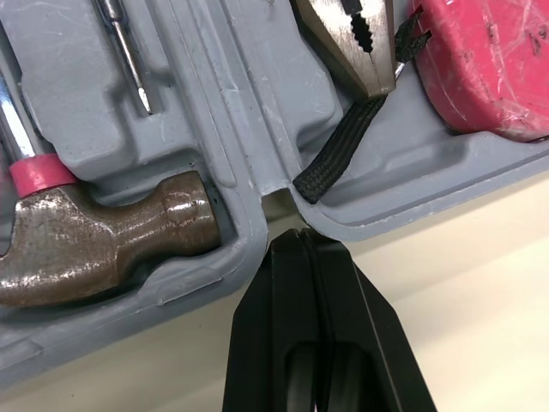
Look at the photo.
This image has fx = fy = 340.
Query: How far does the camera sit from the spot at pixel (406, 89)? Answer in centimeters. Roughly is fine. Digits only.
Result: 10
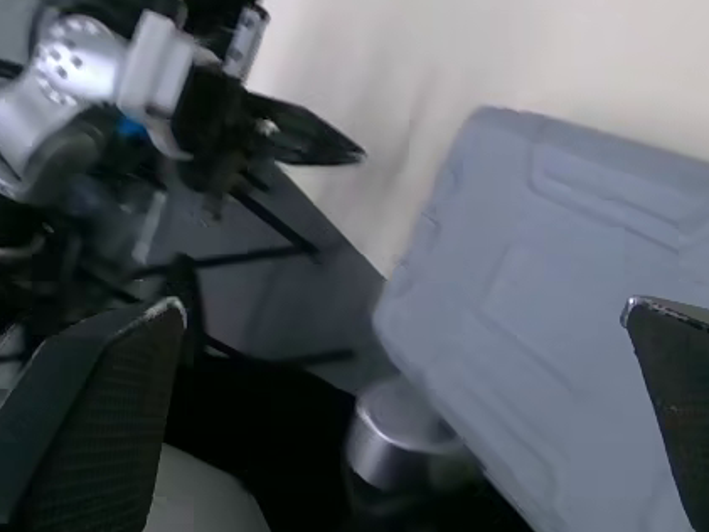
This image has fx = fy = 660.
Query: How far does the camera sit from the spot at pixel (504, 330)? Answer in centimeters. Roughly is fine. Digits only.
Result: 25
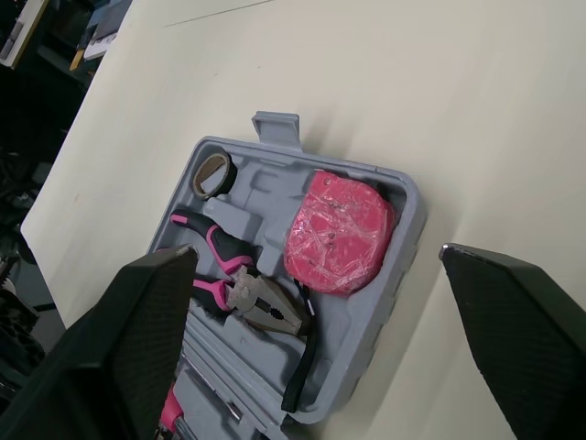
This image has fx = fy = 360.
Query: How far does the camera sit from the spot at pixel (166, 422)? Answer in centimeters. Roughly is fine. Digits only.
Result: 21
